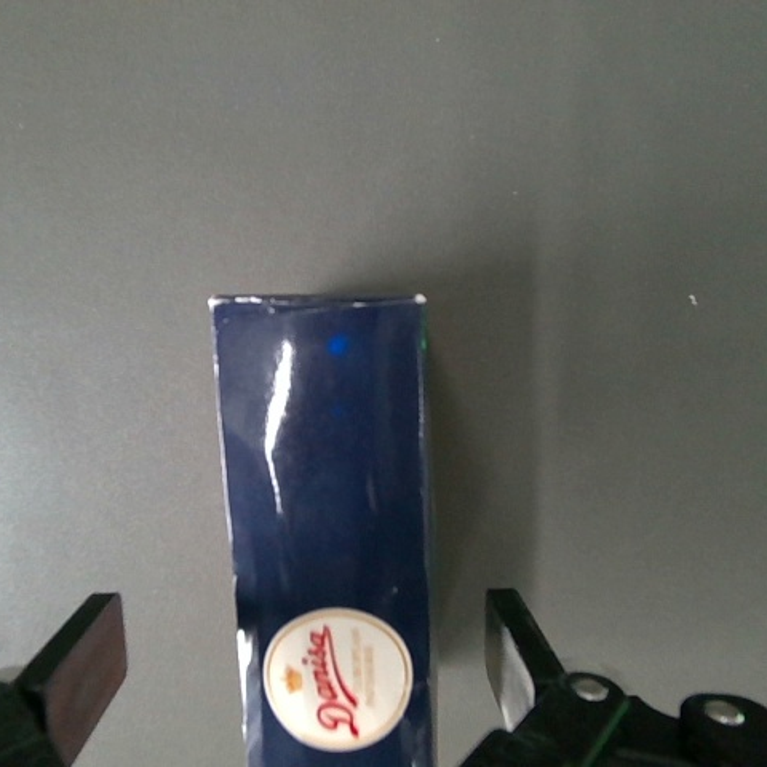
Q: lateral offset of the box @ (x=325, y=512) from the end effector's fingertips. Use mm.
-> 8 mm right
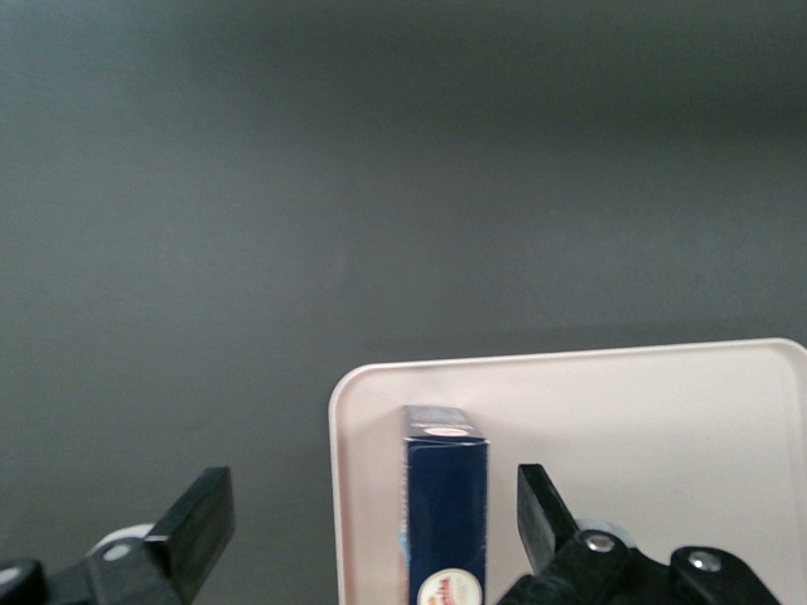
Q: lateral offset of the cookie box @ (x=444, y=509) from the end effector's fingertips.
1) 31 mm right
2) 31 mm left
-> 1
